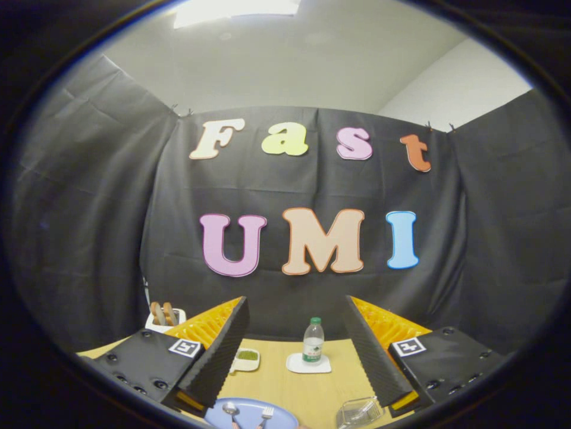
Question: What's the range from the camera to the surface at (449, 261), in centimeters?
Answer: Roughly 67.6 cm from the viewpoint.

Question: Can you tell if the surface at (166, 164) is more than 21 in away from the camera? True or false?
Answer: True

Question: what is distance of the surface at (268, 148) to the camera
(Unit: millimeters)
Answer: Its depth is about 897 mm.

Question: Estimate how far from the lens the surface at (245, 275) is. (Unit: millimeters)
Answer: About 778 mm from the camera.

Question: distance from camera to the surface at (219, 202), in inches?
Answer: Maybe 33.7 in.

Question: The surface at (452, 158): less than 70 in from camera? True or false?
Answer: True

